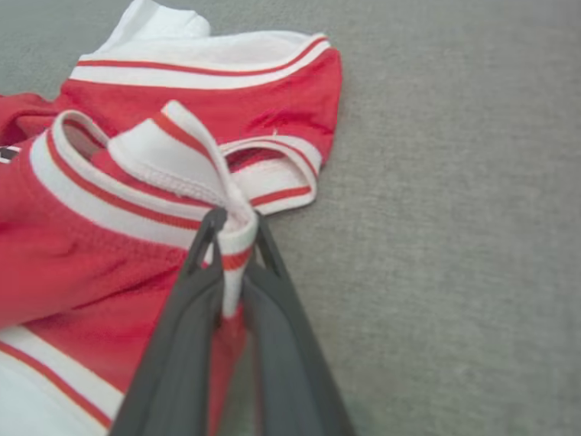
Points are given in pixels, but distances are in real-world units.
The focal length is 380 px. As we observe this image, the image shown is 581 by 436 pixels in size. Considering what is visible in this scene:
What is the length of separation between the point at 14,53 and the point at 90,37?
0.227 feet

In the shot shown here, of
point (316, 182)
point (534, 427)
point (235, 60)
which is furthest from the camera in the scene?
point (235, 60)

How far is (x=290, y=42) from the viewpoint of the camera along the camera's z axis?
0.626ft

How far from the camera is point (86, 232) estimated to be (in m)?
0.124

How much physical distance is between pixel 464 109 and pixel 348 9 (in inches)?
4.10

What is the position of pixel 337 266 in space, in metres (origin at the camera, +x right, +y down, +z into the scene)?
(0.017, 0.017, 0.142)

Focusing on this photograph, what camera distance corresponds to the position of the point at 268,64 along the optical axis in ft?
0.606

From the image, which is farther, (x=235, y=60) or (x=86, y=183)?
(x=235, y=60)

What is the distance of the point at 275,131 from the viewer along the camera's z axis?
0.535ft

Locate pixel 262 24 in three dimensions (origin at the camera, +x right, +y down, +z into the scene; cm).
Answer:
(-1.7, -12.1, 23.1)

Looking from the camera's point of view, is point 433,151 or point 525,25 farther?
point 525,25

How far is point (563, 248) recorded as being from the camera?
137 millimetres

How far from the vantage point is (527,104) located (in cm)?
17.0

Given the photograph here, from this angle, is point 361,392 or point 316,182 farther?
point 316,182

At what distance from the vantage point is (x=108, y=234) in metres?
0.123

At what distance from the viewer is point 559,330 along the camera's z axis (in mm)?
126

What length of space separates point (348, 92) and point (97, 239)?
0.132 m

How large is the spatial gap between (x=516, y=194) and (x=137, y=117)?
0.529 feet

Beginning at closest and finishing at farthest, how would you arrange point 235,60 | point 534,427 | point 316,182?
1. point 534,427
2. point 316,182
3. point 235,60

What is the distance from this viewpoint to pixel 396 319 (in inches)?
5.19

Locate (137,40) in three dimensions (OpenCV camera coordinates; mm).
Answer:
(-80, -94, 186)

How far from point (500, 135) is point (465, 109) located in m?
0.019

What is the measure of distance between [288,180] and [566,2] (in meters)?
0.182
